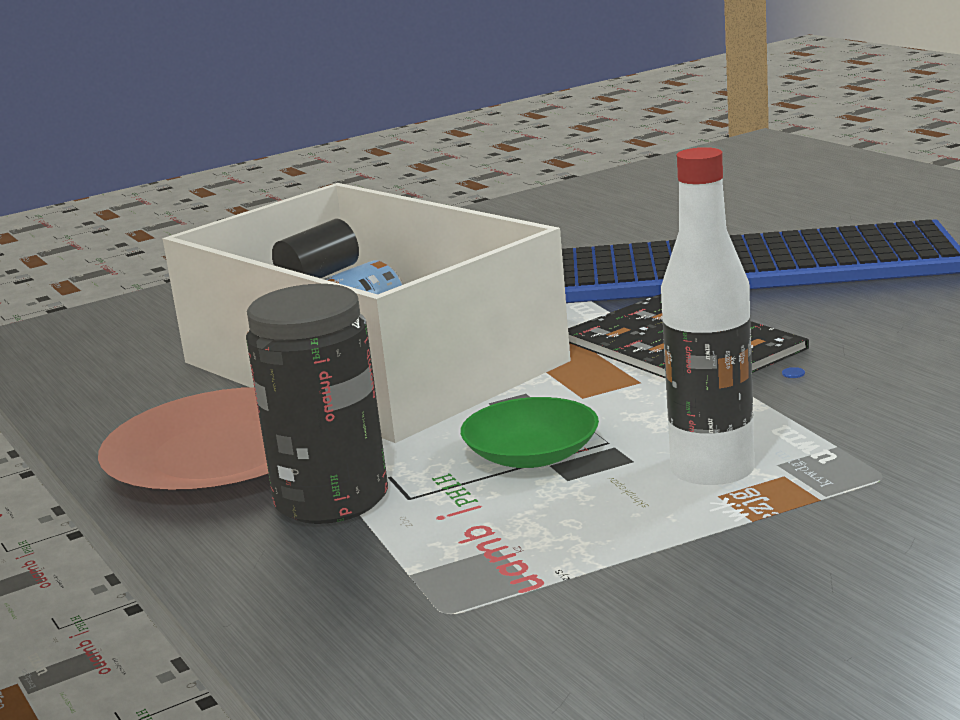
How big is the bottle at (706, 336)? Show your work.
Real span ≈ 23.5 cm
Endpoints: (700, 148), (712, 484)
Span in the image = √((712 − 700)² + (484 − 148)²) = 336 px
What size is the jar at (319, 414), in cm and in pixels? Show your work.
Real span ≈ 16.7 cm
Endpoints: (298, 285), (337, 521)
Span in the image = √((337 − 298)² + (521 − 285)²) = 239 px
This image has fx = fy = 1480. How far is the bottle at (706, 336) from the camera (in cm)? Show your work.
Distance = focal length × real span ÷ span in the image = 1480 × 23.5 ÷ 336 = 103.5 cm
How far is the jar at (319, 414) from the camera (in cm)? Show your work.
Distance = focal length × real span ÷ span in the image = 1480 × 16.7 ÷ 239 = 103.4 cm
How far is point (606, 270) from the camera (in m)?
1.437
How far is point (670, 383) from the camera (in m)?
1.028
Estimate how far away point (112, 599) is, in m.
2.744
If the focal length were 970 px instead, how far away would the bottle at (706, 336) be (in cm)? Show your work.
Distance = focal length × real span ÷ span in the image = 970 × 23.5 ÷ 336 = 67.8 cm
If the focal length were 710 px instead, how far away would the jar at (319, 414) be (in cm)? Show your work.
Distance = focal length × real span ÷ span in the image = 710 × 16.7 ÷ 239 = 49.6 cm
